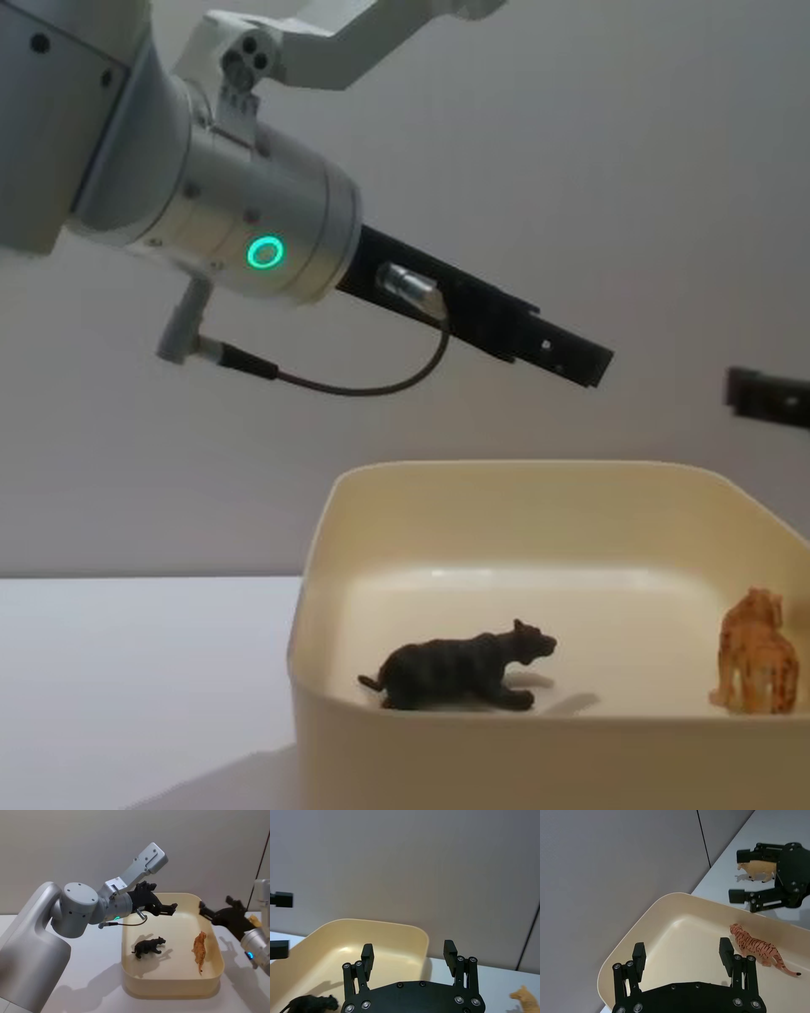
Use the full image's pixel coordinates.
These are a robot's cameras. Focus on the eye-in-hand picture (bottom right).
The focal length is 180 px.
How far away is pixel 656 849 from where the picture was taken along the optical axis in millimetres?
340

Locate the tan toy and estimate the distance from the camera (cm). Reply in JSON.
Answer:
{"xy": [758, 869], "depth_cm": 40.6}

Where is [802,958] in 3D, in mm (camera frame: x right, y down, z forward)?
(207, 77, 284)

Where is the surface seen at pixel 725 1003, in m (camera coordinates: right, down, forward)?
(0.031, 0.056, 0.107)

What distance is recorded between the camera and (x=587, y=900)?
25.7 centimetres

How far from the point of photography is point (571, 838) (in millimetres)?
213

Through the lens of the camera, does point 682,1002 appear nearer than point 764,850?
Yes

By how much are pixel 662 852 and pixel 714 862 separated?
255 millimetres

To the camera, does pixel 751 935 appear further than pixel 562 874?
Yes

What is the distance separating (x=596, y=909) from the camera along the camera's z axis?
0.274 meters

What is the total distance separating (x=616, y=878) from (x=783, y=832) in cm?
55.4

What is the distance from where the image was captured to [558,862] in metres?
0.210

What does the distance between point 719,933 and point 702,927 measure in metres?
0.040

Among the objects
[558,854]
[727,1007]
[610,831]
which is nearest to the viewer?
[727,1007]

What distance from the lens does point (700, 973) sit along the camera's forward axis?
1.084ft

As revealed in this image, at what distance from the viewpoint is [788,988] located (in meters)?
0.273

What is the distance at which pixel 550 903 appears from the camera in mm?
218

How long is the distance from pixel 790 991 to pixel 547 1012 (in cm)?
37.5
